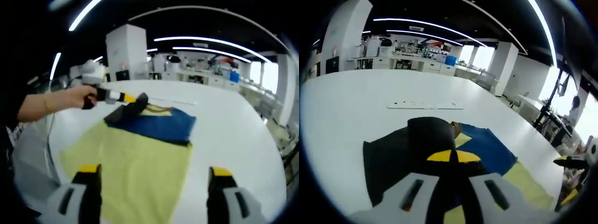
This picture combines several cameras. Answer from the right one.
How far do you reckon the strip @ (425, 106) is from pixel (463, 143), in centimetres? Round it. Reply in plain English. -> The Euclidean distance from the strip @ (425, 106) to pixel (463, 143) measures 19 centimetres.
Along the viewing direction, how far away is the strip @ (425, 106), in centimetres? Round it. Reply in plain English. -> From where the picture was taken, the strip @ (425, 106) is about 34 centimetres away.
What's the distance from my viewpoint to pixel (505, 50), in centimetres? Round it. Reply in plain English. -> The camera sees pixel (505, 50) at a depth of 323 centimetres.
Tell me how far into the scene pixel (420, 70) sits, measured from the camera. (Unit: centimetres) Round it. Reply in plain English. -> Pixel (420, 70) lies at roughly 225 centimetres from the camera.
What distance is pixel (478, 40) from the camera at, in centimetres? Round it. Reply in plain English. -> Pixel (478, 40) lies at roughly 478 centimetres from the camera.
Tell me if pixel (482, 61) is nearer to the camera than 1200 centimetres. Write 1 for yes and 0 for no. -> 1
